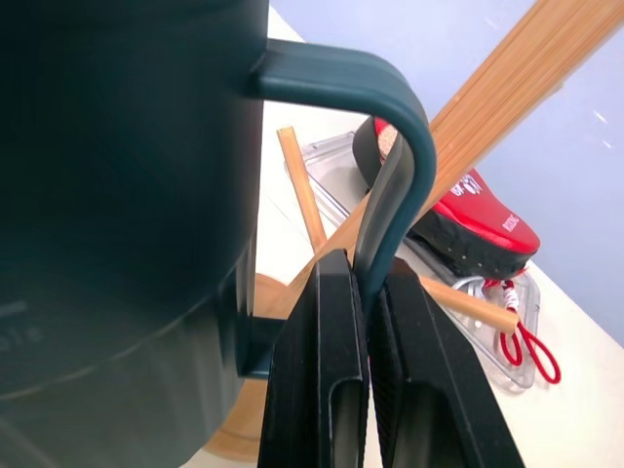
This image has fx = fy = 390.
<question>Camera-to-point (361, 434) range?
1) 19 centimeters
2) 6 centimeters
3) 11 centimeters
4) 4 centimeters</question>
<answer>2</answer>
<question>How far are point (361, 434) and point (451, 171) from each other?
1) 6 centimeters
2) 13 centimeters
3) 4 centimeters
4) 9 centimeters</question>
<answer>4</answer>
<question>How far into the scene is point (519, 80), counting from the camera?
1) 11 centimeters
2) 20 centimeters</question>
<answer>1</answer>
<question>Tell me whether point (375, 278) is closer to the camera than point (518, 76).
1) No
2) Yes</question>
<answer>2</answer>
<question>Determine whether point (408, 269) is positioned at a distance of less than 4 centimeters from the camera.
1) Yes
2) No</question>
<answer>2</answer>
